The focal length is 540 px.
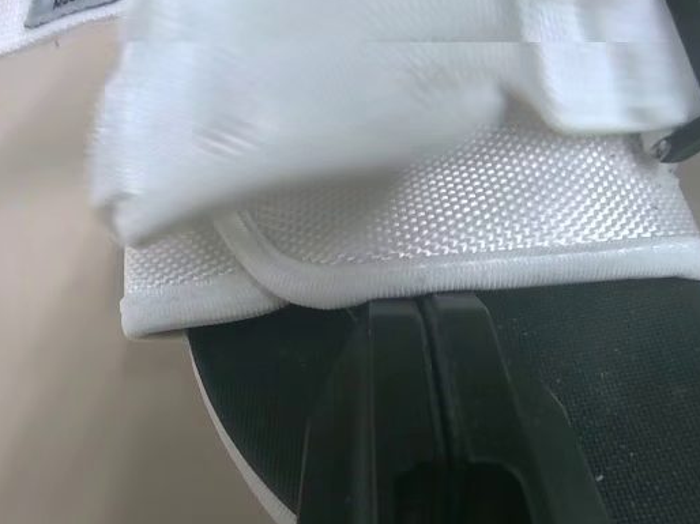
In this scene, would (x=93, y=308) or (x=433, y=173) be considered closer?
(x=433, y=173)

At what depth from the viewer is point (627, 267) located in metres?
0.097

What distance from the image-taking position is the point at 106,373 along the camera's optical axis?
5.08 inches

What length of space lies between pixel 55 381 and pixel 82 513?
1.43 inches

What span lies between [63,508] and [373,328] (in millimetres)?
86

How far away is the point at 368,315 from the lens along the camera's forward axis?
7.6cm

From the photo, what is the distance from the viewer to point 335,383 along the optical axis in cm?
6.6

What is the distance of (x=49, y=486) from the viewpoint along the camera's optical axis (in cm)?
11.6

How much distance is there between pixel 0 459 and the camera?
12.3 centimetres

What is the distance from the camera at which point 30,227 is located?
17.3cm

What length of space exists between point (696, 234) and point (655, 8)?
48 mm

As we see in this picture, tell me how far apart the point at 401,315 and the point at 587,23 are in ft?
0.244

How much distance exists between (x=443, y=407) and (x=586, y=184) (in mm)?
62

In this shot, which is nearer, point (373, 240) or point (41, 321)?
point (373, 240)

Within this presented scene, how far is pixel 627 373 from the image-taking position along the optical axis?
9.2 cm

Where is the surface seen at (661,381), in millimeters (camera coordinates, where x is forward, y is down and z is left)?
(91, 21, -55)

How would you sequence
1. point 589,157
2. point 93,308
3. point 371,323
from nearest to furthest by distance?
point 371,323
point 589,157
point 93,308

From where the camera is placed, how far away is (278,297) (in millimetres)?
96

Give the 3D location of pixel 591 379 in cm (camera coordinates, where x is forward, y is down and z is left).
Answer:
(9.0, 2.0, -4.2)

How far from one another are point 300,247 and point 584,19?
0.074m

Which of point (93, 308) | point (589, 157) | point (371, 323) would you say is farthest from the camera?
point (93, 308)

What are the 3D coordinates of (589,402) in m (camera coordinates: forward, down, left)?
(0.089, 0.024, -0.041)

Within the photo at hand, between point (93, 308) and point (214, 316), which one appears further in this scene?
point (93, 308)
